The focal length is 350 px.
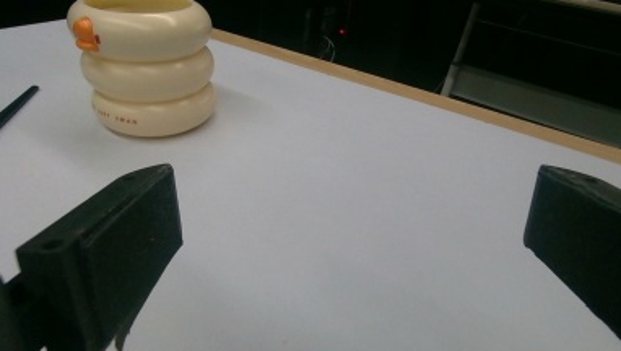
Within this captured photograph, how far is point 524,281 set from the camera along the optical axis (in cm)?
21.0

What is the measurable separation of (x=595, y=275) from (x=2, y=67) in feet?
1.675

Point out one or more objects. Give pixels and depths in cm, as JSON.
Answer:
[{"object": "cup", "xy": [145, 62], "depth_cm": 25.8}]

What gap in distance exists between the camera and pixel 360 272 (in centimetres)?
20.6

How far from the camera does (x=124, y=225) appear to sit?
66 millimetres

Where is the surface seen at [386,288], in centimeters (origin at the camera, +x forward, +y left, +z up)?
(19.8, -4.3, -6.4)

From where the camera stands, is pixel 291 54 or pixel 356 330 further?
pixel 291 54

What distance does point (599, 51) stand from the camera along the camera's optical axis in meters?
1.212

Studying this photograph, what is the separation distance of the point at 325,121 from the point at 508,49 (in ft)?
4.478

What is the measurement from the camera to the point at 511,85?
1.426m

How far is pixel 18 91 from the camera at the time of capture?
0.341m

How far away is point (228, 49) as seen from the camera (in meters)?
0.496

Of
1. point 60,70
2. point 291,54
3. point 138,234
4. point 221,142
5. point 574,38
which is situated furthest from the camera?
point 574,38

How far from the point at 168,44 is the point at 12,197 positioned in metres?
0.142

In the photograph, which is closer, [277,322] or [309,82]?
[277,322]

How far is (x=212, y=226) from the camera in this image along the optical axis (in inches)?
8.85

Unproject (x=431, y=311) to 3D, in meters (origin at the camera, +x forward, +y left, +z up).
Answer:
(0.189, -0.066, -0.073)

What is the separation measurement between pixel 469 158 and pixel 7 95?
432mm
